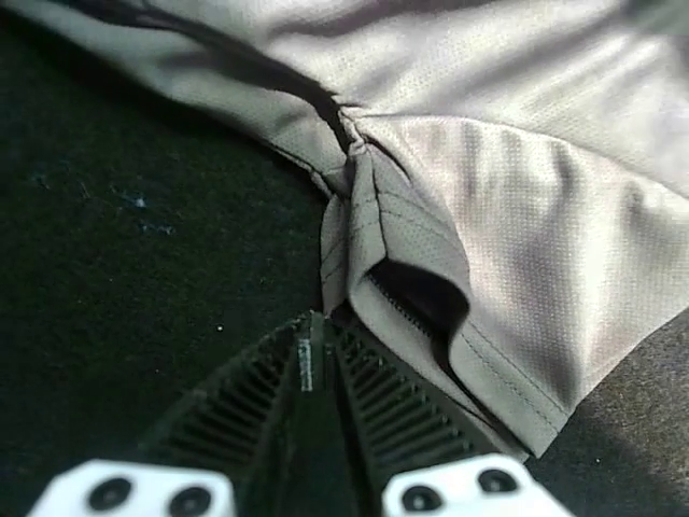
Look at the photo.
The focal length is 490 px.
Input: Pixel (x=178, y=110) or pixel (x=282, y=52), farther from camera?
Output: pixel (x=178, y=110)
